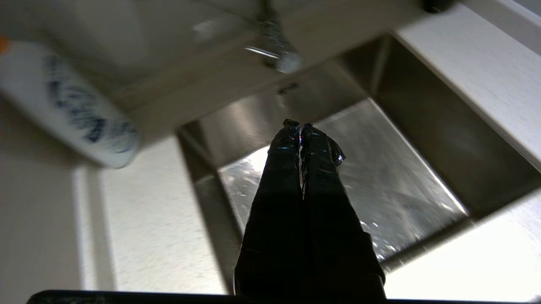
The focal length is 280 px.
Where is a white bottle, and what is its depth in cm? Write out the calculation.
Pixel: (75, 109)
Edges: (44, 130), (88, 82)
Size in pixels = sqrt((88 - 44)^2 + (130 - 82)^2) = 65 px
Real size ≈ 9.3 cm
Distance from the camera = focal length * real size / size in pixels = 280 * 9.3 / 65 = 40.1 cm
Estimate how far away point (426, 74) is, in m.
0.53
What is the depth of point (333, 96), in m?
0.68
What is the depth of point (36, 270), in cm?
34.2
